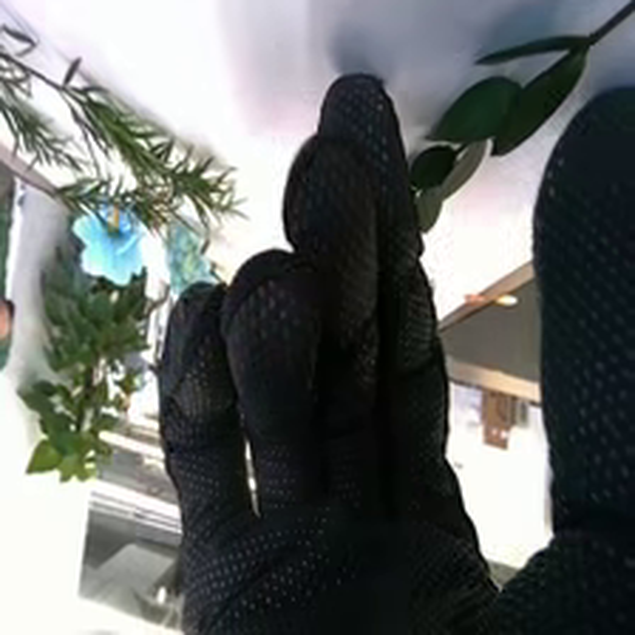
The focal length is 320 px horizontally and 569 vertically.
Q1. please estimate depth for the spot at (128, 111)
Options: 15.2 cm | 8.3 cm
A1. 15.2 cm

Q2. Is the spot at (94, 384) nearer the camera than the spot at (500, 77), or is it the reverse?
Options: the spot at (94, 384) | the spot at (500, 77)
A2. the spot at (500, 77)

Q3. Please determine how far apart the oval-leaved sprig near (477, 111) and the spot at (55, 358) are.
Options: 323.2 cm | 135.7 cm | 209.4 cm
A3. 323.2 cm

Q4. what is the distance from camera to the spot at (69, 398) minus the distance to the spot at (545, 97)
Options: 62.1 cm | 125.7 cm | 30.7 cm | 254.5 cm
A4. 254.5 cm

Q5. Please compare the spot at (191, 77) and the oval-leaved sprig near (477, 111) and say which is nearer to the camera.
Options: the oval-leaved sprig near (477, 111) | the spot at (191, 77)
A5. the oval-leaved sprig near (477, 111)

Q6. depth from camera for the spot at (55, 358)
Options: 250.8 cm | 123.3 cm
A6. 250.8 cm

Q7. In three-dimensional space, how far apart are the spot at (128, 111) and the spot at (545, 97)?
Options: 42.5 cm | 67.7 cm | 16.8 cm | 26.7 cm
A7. 16.8 cm

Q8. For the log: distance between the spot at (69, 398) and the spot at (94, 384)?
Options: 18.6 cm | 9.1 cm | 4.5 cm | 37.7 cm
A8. 18.6 cm

